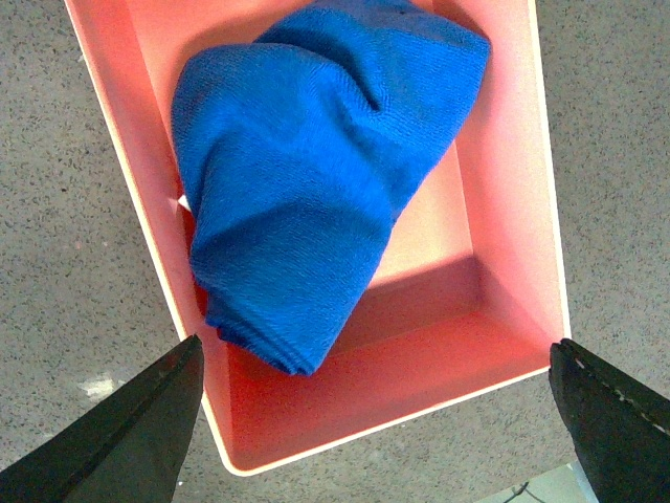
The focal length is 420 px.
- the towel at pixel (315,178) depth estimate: 24.5cm
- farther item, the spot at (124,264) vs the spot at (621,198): the spot at (621,198)
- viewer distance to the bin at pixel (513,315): 32.1cm
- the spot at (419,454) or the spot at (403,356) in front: the spot at (403,356)
